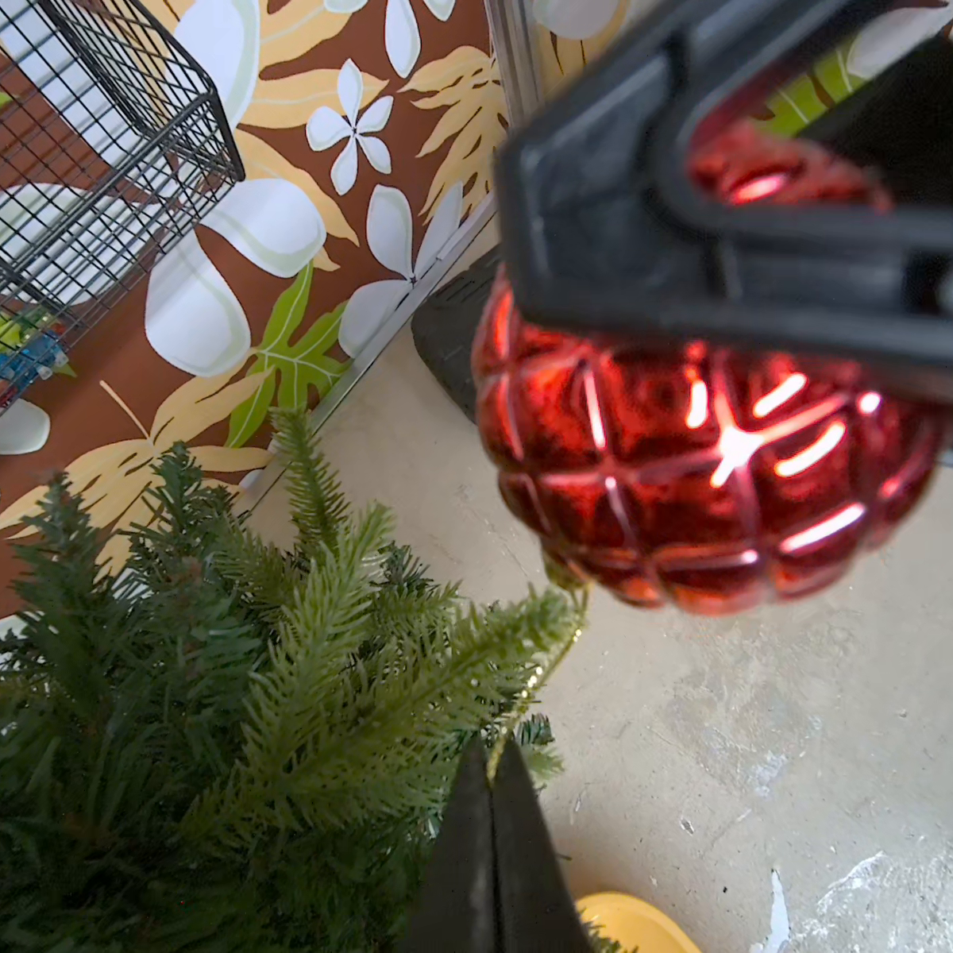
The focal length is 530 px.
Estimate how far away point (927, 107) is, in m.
0.087
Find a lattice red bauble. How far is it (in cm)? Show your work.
Position in the image: (707, 471)
Edge pixels: (478, 418), (898, 522)
Apparent size = sqrt((898 - 478)^2 + (522 - 418)^2) = 433 px
Physical size: about 4.4 cm
Depth = focal length * physical size / apparent size = 530 * 4.4 / 433 = 5.4 cm
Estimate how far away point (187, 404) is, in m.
0.486
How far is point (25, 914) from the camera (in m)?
0.110
